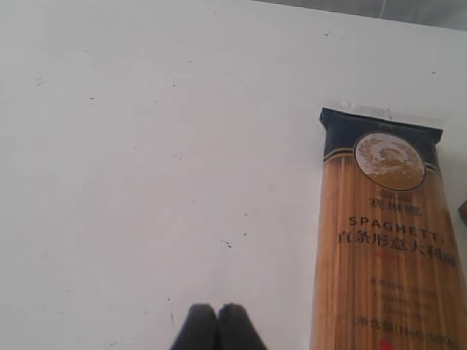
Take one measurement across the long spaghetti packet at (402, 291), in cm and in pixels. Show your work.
Real span ≈ 9.1 cm
Edge pixels: (313, 308), (462, 280)
Apparent span = sqrt((462 - 313)^2 + (308 - 280)^2) = 152 px
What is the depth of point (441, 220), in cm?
32.7
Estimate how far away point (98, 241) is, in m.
0.33
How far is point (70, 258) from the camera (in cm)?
31.3
